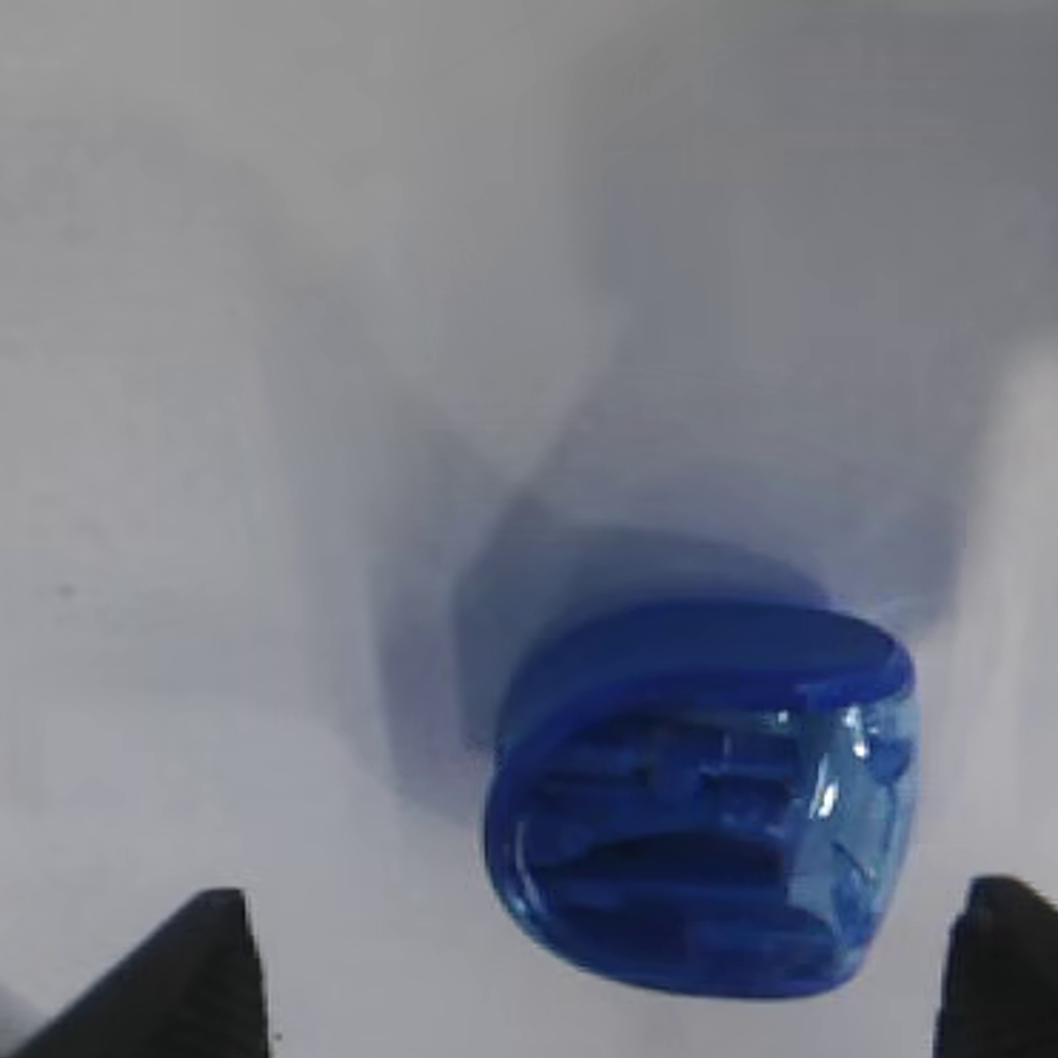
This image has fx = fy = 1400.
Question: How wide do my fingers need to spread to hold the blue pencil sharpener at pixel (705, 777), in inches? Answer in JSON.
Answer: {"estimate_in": 1.6}

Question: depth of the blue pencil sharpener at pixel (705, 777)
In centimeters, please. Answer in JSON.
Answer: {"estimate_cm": 12.6}

